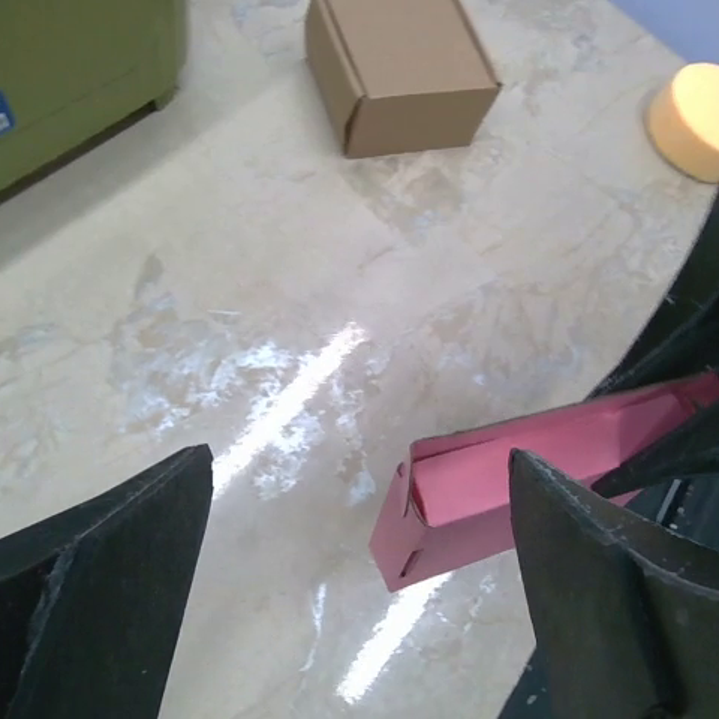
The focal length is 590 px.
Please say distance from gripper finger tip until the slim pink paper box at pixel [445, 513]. The slim pink paper box at pixel [445, 513] lies roughly 63 mm from the fingertips.
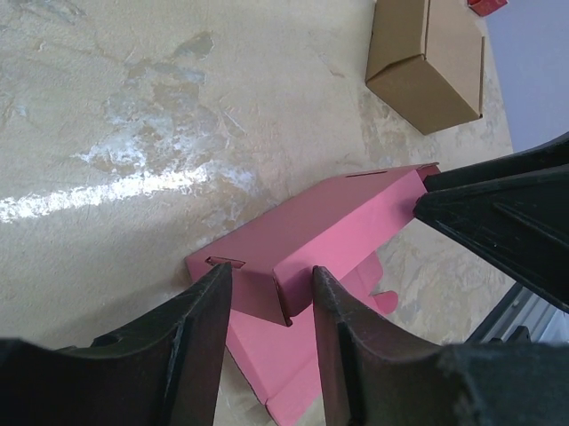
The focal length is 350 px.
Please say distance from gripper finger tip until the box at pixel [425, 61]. The box at pixel [425, 61] lies roughly 237 mm from the fingertips.
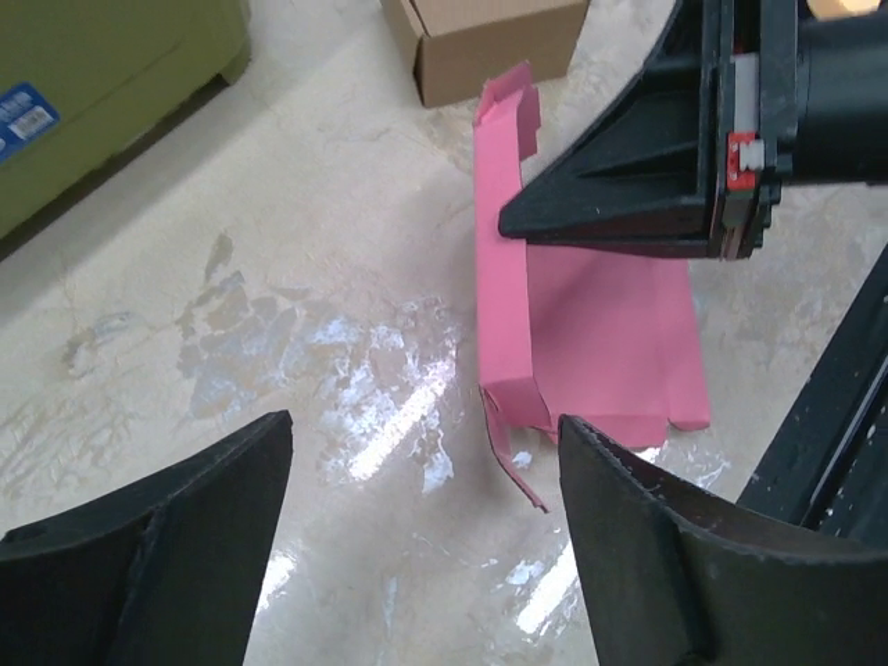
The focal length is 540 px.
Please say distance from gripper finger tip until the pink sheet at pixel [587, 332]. The pink sheet at pixel [587, 332] lies roughly 199 mm from the fingertips.
